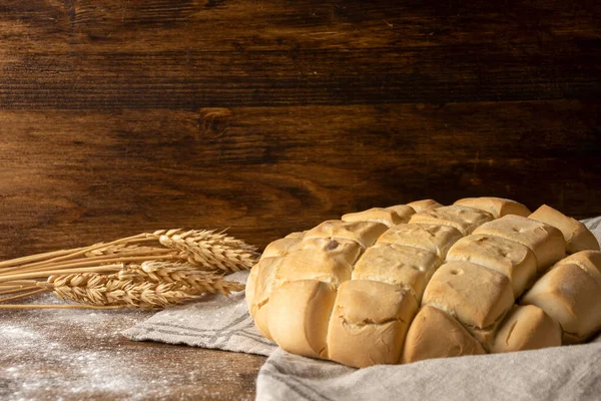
- the scored bread top at <427, 285> longest dimension (mm): 231
- the ear of wheat at <209, 249> major axis length (mm): 88
- nearest pick (the ear of wheat at <209, 249>, the scored bread top at <427, 285>): scored bread top
